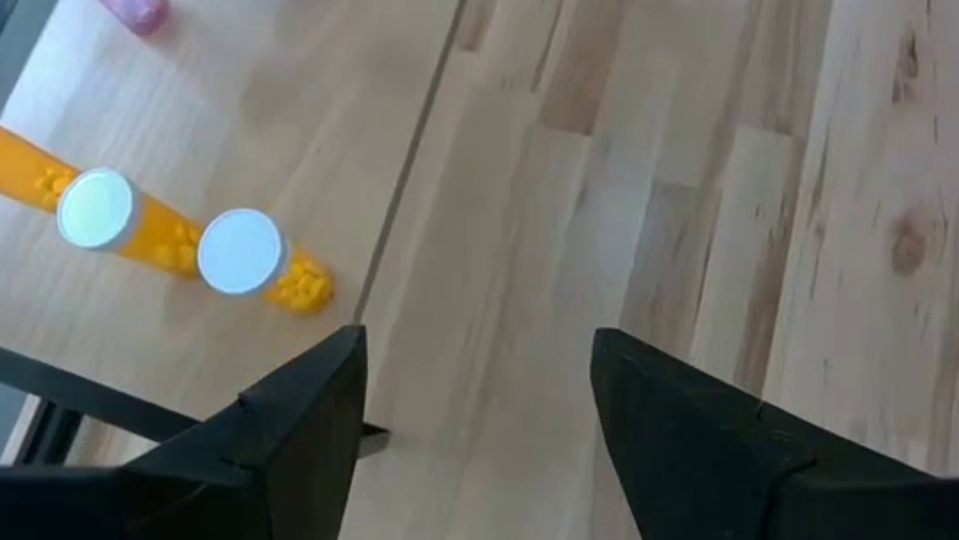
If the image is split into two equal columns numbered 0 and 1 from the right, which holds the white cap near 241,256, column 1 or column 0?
column 1
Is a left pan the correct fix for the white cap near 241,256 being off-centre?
yes
